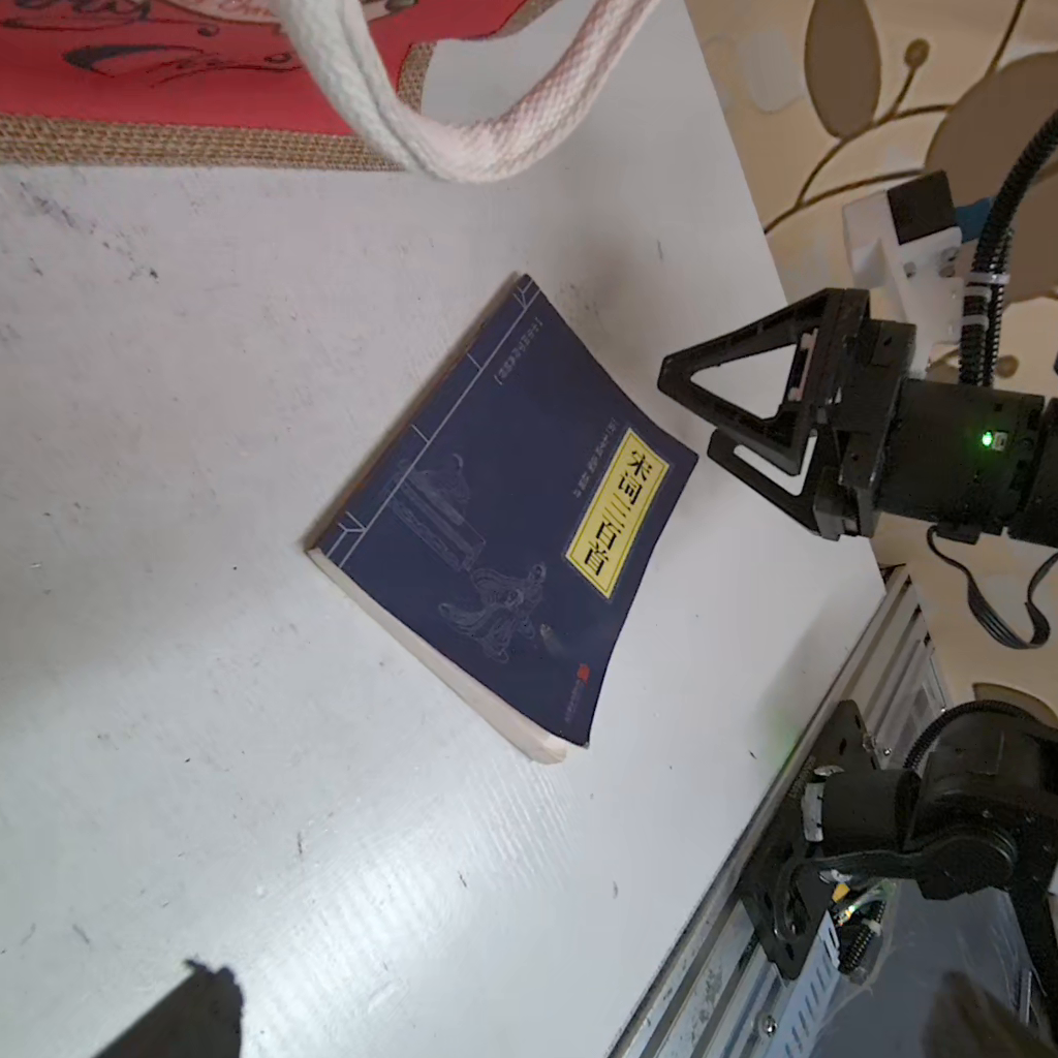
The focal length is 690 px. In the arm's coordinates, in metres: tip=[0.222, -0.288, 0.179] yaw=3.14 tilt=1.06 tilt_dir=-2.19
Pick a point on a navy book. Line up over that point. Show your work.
Navy book: pixel (493, 535)
Going straight down, the gripper lands at: (186, 931)
Error right in the picture: about 0.092 m
Error up in the picture: about 0.141 m
Picture right, in the arm's axes = (cos(yaw), sin(yaw)) = (cos(3.14), sin(3.14)) = (-1.000, 0.002)
Picture up, in the arm's axes = (-sin(yaw), cos(yaw)) = (-0.002, -1.000)
Move = error right * picture right + error up * picture up = 0.092 * (-1.000, 0.002) + 0.141 * (-0.002, -1.000) = (-0.092, -0.141) m
Goal = tip + move = (0.222, -0.288) + (-0.092, -0.141) = (0.130, -0.429) m
Distance to move = sqrt((-0.092)^2 + (-0.141)^2) = 0.168 m
Lined up before the move (within 0.02 m)? 0.168 >= 0.02, so no
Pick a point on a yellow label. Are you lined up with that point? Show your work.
Yellow label: pixel (636, 471)
Going straight down, the gripper lands at: (186, 931)
Error right in the picture: about 0.178 m
Error up in the picture: about 0.201 m
Picture right, in the arm's axes = (cos(yaw), sin(yaw)) = (cos(3.14), sin(3.14)) = (-1.000, 0.002)
Picture up, in the arm's axes = (-sin(yaw), cos(yaw)) = (-0.002, -1.000)
Move = error right * picture right + error up * picture up = 0.178 * (-1.000, 0.002) + 0.201 * (-0.002, -1.000) = (-0.178, -0.201) m
Goal = tip + move = (0.222, -0.288) + (-0.178, -0.201) = (0.044, -0.489) m
Distance to move = sqrt((-0.178)^2 + (-0.201)^2) = 0.268 m
Lined up (within 0.02 m)? 0.268 >= 0.02, so no
